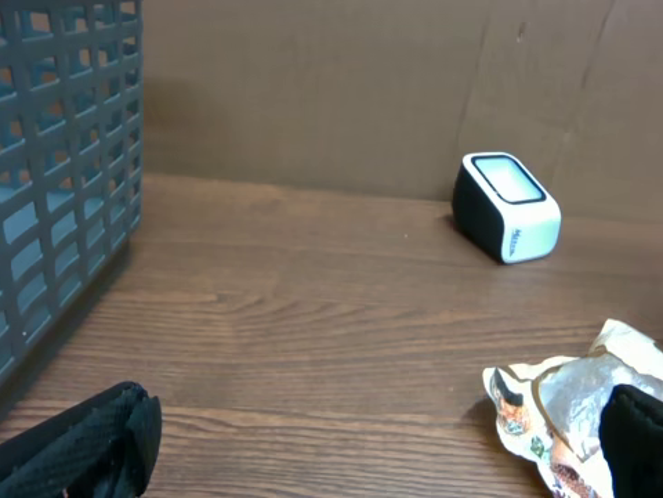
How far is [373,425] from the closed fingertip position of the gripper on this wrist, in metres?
0.219

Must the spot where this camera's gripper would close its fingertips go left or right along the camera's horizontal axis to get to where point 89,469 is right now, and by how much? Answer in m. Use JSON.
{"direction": "left", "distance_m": 0.048}

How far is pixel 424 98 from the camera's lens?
0.566 m

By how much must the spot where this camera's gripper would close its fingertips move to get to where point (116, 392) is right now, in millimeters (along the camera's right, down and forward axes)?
(-47, -7, -6)

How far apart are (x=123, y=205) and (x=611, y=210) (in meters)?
0.632

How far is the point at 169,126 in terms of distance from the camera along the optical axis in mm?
600

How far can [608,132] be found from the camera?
57.3cm

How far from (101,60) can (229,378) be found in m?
0.236

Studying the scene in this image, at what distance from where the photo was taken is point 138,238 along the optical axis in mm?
476

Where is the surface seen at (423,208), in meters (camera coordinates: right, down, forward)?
(0.127, -0.056, 0.609)

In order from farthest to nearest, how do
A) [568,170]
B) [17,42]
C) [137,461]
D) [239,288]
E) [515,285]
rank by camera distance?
1. [568,170]
2. [515,285]
3. [239,288]
4. [17,42]
5. [137,461]

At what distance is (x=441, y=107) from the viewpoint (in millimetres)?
569

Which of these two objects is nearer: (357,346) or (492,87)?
(357,346)

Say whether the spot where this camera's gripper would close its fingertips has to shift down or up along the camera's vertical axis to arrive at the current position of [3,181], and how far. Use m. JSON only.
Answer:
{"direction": "up", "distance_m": 0.068}

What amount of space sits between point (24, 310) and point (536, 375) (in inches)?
12.84

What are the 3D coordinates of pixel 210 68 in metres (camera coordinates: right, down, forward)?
(-0.147, -0.222, 0.563)

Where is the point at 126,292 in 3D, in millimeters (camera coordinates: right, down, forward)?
(-174, 37, 397)

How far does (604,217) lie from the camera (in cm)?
63.4

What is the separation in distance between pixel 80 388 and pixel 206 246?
0.640 ft

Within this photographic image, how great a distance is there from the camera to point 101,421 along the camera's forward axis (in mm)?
81

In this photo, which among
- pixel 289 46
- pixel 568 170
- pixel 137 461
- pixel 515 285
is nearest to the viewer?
pixel 137 461

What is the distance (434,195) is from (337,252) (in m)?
0.215

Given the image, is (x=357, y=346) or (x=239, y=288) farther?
(x=239, y=288)

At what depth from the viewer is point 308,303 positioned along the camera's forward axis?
40.4 centimetres

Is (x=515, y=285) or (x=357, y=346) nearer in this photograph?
(x=357, y=346)

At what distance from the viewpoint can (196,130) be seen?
1.973 ft

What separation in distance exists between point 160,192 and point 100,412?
0.528 metres
